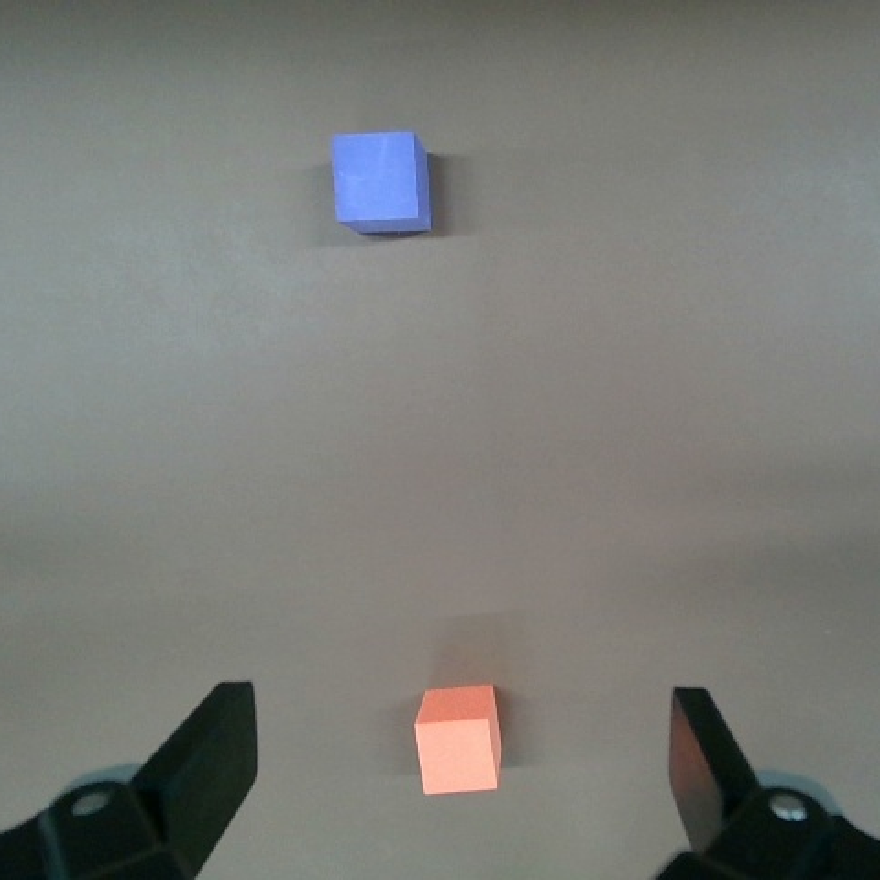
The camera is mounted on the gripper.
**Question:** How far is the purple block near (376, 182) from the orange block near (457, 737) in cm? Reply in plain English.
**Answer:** distance from the purple block near (376, 182) to the orange block near (457, 737) is roughly 43.4 cm

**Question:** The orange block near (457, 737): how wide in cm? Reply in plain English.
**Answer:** A grasp on the orange block near (457, 737) requires a jaw opening of about 7.0 cm.

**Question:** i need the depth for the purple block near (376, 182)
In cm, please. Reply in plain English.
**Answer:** From the lens, the purple block near (376, 182) is about 50.5 cm away.

